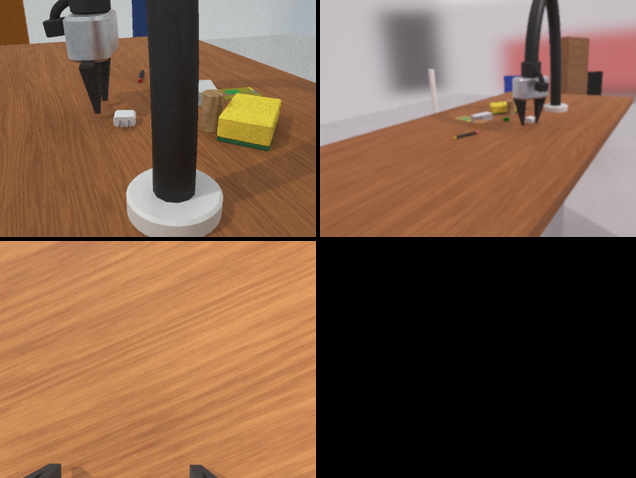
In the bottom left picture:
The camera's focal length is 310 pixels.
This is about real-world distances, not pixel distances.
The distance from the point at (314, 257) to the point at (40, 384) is 0.12 metres.
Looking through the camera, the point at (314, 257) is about 0.12 metres away.
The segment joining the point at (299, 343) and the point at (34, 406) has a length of 0.11 metres.
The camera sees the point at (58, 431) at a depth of 0.12 metres.
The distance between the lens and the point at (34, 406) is 0.12 metres.
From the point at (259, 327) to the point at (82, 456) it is 0.09 metres.
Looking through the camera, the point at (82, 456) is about 0.12 metres away.
